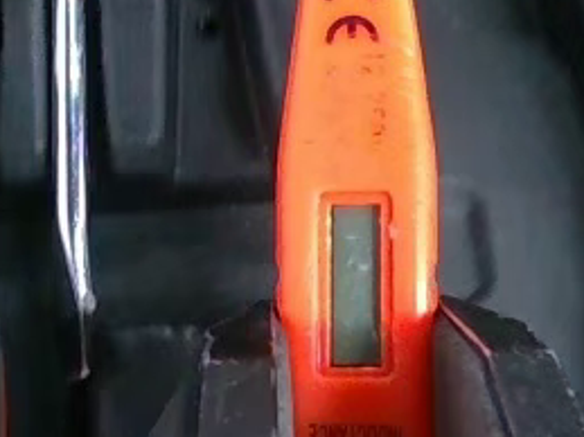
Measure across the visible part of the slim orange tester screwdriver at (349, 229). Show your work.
Actual size ≈ 1.6 cm
Edge pixels: (276, 230), (436, 229)
Size in pixels = √((436 - 276)² + (230 - 229)²) = 160 px
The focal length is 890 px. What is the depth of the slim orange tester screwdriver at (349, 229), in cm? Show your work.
Depth = focal length × actual size / size in pixels = 890 × 1.6 / 160 = 8.9 cm
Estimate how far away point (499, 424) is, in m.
0.070
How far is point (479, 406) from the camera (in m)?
0.075
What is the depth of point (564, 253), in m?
0.137
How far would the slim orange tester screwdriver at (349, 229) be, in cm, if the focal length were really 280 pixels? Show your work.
Depth = focal length × actual size / size in pixels = 280 × 1.6 / 160 = 2.8 cm
